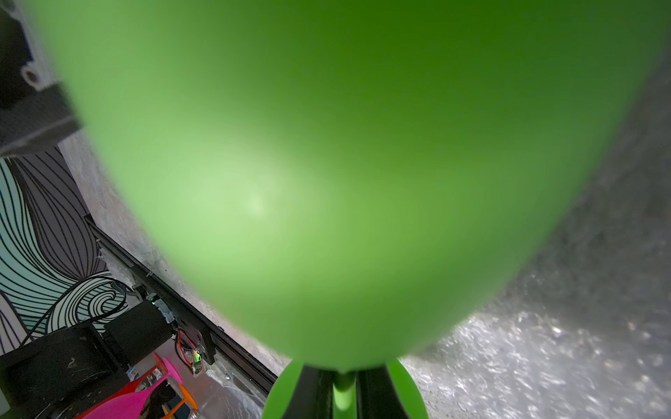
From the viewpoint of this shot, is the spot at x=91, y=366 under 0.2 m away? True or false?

false

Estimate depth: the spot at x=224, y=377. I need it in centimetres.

31.6 cm

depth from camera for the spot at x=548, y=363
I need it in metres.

0.091 m

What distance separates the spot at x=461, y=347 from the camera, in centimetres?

11.0 cm

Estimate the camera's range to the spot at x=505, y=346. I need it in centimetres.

9.8 cm

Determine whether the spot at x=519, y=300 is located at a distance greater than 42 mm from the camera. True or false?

true

